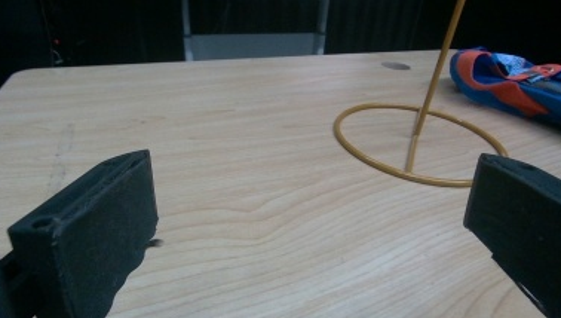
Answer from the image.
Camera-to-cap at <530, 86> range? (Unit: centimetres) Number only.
37.1
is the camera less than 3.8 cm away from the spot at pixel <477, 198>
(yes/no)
no
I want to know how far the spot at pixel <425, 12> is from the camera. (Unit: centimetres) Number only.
143.9
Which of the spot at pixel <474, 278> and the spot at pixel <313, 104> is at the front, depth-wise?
spot at pixel <474, 278>
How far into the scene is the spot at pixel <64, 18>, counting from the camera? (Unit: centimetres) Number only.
162.5
